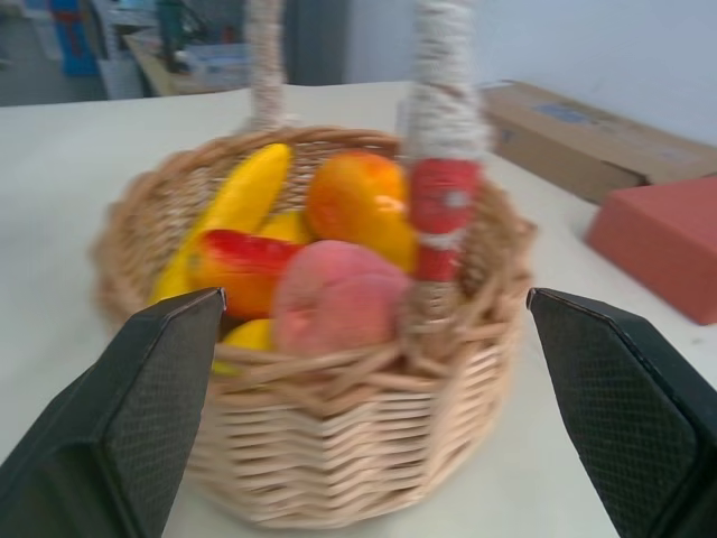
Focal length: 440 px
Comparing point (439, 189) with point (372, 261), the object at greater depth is point (372, 261).
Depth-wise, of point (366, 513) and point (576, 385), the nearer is point (576, 385).
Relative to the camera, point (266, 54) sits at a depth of 241 mm.
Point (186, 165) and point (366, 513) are 192 mm apart.
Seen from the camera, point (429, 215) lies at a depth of 110 mm.
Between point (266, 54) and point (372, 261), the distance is 145 mm.
